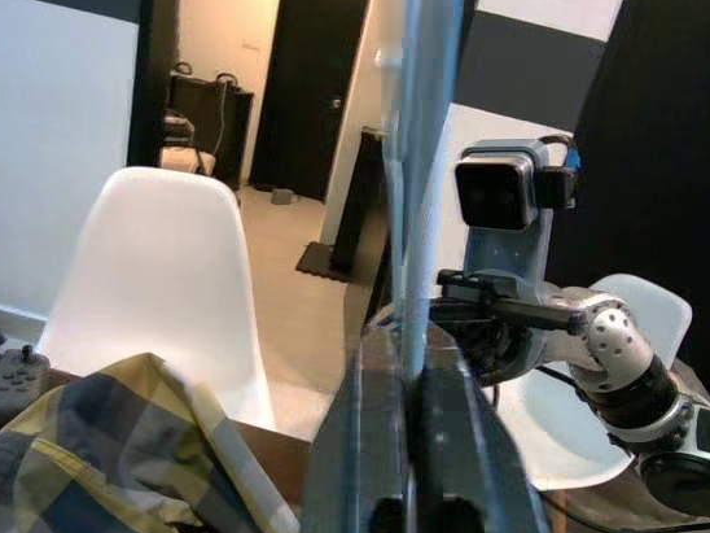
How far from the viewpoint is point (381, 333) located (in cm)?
9.1

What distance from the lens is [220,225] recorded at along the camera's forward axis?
1.109 metres

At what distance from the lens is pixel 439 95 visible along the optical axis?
0.247ft

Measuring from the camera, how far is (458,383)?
0.079 metres

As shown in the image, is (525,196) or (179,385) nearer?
(525,196)

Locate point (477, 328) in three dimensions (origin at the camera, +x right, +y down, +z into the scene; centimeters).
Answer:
(6.1, 3.1, 26.7)

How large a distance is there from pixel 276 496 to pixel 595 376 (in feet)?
0.739

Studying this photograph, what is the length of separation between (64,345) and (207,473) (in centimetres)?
74.1

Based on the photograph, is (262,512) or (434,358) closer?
(434,358)

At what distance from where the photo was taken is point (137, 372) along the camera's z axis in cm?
40.7

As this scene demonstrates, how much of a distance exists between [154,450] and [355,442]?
374 mm

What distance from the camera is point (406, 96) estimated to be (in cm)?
7.6

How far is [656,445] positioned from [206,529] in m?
0.314

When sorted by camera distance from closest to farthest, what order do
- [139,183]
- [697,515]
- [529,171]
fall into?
[529,171] < [697,515] < [139,183]

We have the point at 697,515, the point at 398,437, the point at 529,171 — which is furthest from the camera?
the point at 697,515

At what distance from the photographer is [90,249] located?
1.015m

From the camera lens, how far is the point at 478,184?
0.283 metres

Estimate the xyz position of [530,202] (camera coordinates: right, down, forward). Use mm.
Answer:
(91, -33, 274)

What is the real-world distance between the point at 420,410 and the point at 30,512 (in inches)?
12.40

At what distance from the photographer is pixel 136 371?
0.408 metres

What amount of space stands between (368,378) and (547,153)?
234 millimetres

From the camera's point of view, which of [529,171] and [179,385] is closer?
[529,171]

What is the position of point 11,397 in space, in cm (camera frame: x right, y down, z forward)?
(-28.8, 11.0, 45.1)
